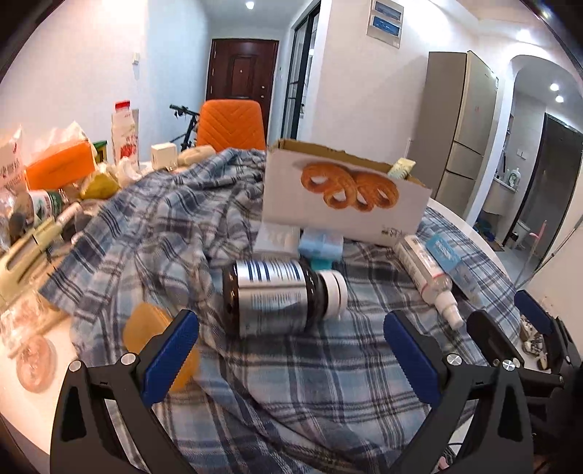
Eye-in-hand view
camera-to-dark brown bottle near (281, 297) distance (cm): 13
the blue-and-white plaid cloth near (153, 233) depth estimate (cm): 22
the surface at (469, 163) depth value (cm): 133
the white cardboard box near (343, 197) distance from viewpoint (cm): 26
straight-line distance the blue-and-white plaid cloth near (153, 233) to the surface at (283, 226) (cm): 16
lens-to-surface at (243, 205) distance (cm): 30
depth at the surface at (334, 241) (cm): 21
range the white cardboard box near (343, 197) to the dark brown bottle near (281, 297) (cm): 16
